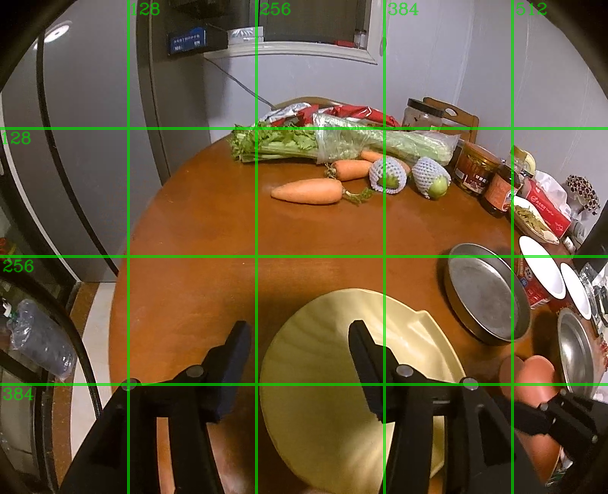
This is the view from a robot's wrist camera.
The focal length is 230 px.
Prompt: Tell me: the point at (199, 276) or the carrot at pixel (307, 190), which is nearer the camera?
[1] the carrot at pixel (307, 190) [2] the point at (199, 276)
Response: [2] the point at (199, 276)

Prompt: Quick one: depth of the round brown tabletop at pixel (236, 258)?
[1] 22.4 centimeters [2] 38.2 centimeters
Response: [1] 22.4 centimeters

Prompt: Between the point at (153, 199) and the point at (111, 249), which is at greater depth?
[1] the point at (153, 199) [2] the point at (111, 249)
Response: [2] the point at (111, 249)

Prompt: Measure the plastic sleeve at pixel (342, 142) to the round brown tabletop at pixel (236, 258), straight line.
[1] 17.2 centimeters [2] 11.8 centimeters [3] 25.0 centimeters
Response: [3] 25.0 centimeters

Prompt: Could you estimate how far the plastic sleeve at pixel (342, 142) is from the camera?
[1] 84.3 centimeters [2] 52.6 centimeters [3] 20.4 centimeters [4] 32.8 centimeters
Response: [4] 32.8 centimeters

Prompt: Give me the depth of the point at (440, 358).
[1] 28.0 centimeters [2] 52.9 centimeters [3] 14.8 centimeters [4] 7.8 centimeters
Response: [3] 14.8 centimeters

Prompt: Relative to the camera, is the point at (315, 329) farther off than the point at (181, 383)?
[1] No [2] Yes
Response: [2] Yes

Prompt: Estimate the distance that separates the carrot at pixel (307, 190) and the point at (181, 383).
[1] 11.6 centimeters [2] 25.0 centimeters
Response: [2] 25.0 centimeters

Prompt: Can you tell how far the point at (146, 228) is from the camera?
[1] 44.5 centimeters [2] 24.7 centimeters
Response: [2] 24.7 centimeters

